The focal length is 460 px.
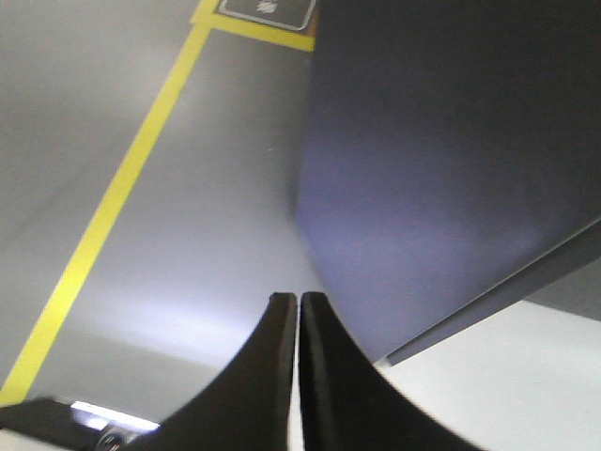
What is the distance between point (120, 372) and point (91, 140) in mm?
620

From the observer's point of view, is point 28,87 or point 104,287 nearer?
point 104,287

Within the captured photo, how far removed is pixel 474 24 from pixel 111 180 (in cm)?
106.2

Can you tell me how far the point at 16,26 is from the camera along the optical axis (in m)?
1.42

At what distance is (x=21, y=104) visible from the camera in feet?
4.26

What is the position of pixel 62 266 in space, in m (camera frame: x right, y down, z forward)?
(-0.557, 0.126, 1.096)

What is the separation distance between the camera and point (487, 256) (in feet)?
1.41

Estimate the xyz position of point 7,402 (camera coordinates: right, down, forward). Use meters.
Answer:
(-0.605, 0.394, 0.968)

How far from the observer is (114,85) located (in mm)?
1336

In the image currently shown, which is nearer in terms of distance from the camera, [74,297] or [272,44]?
[74,297]

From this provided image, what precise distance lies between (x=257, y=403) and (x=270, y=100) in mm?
1290

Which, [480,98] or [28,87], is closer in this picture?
[480,98]

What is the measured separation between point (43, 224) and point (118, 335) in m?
0.35

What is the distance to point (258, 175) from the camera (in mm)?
1212

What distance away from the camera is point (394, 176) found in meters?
0.54

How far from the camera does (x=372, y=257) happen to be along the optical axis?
712 mm

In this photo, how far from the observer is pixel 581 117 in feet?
0.93

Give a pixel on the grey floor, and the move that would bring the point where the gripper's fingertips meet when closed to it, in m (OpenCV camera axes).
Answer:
(169, 236), offset (-0.320, 0.028, 1.017)
